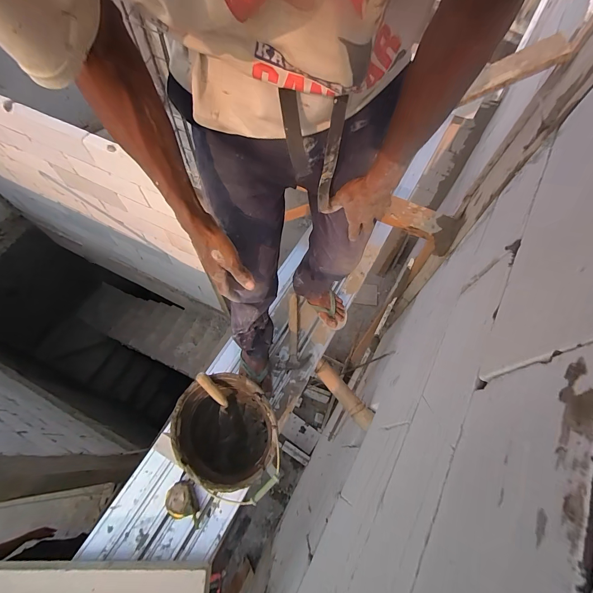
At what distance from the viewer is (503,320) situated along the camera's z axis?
1.431ft

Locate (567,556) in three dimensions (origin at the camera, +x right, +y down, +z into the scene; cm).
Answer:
(16.6, 16.0, 19.2)

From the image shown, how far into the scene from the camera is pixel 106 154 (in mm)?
1804

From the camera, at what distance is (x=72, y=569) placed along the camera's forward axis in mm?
834

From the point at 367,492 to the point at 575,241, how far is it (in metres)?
0.549

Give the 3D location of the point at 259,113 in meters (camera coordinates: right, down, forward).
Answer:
(-0.050, -0.249, 0.427)

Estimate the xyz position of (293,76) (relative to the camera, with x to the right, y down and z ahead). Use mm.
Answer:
(-3, -249, 355)

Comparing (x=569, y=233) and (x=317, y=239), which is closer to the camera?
(x=569, y=233)

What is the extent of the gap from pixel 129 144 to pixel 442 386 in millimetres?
588

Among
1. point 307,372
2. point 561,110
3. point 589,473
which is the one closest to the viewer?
point 589,473

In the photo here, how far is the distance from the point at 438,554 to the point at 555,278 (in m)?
0.327

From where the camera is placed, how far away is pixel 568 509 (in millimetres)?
206

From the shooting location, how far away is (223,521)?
0.908 metres

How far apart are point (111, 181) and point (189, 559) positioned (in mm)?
2090

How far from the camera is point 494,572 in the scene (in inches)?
9.29

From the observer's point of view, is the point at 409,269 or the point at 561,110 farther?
the point at 409,269

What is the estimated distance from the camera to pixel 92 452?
2227 millimetres

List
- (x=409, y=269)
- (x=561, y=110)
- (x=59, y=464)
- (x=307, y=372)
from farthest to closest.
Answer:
(x=59, y=464), (x=409, y=269), (x=307, y=372), (x=561, y=110)

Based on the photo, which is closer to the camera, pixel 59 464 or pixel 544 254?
pixel 544 254

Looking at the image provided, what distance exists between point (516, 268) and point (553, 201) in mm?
117

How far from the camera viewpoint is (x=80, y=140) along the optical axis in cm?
186.0

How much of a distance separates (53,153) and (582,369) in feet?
8.956

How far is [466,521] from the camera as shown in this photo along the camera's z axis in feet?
0.974
